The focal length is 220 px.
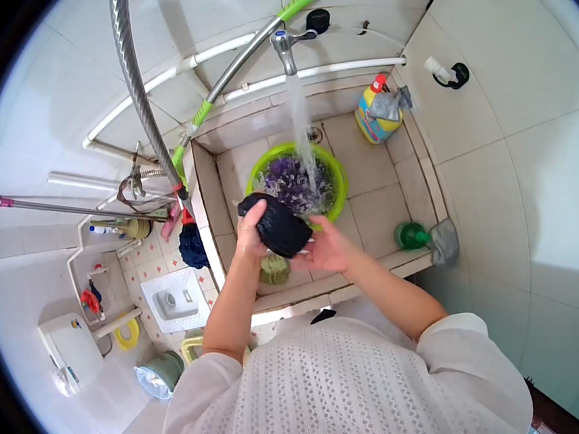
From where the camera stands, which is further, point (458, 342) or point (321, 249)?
point (321, 249)

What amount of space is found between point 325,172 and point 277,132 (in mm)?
238

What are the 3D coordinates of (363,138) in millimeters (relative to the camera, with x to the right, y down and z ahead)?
(255, -280, 719)

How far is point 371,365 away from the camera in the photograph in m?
0.211

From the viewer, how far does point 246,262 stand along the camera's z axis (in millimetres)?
385

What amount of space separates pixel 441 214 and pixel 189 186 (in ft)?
2.347

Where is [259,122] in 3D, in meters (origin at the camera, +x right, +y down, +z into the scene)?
(-0.098, -0.289, 0.639)

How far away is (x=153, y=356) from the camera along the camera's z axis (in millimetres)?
1226

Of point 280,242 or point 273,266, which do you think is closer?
point 280,242

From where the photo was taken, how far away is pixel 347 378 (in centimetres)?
19.5

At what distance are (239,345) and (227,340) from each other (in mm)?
27

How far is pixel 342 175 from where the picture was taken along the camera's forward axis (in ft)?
2.048

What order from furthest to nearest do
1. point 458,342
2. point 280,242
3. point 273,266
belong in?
point 273,266 > point 280,242 > point 458,342

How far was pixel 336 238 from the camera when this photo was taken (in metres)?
0.399

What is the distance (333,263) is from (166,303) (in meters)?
1.513

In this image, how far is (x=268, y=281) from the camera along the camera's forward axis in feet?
2.330

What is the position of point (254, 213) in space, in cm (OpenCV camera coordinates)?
(-5.7, -0.6, 35.9)

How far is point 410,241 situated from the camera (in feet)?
2.016

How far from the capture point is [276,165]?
25.22 inches

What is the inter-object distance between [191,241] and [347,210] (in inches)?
26.23

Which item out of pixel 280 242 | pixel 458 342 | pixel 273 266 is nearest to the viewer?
pixel 458 342

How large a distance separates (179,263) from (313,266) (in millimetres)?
1094
